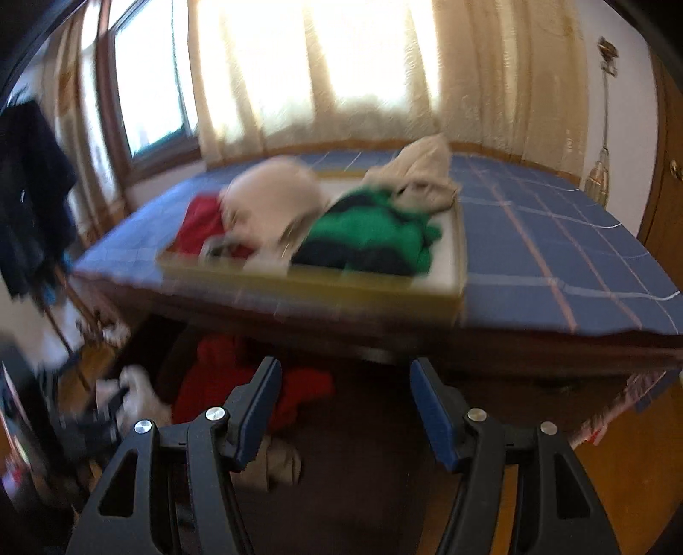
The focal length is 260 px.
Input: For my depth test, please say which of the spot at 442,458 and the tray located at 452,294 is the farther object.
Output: the tray located at 452,294
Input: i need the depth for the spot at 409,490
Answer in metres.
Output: 0.206 m
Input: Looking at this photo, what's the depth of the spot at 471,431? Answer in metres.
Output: 0.066 m
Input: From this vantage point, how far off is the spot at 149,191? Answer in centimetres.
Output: 95.4 cm
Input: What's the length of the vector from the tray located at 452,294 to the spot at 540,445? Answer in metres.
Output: 0.106 m
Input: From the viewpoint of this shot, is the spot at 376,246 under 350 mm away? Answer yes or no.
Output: yes
